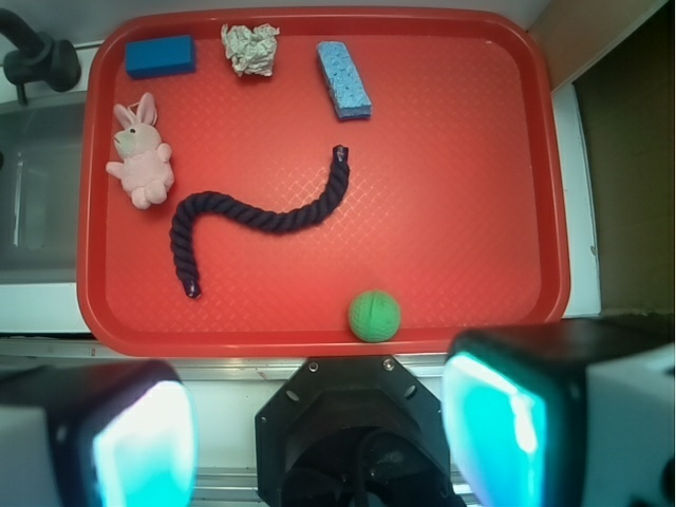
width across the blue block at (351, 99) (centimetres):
3
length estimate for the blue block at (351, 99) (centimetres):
7
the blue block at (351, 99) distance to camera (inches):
11
